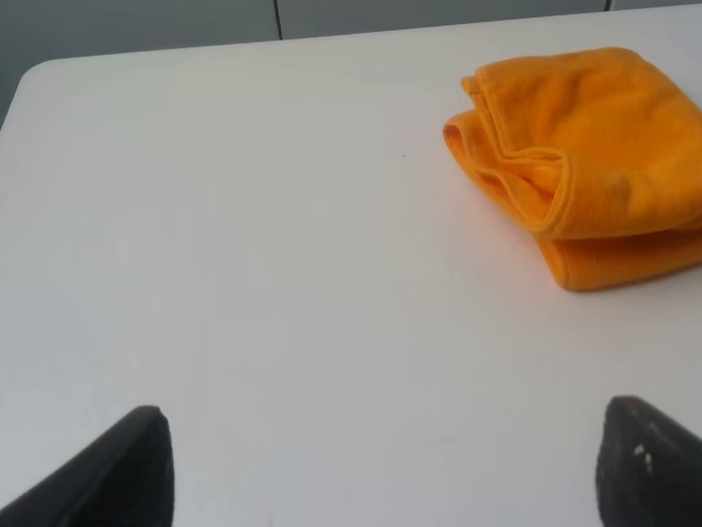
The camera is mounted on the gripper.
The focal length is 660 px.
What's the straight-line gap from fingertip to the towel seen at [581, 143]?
0.407 m
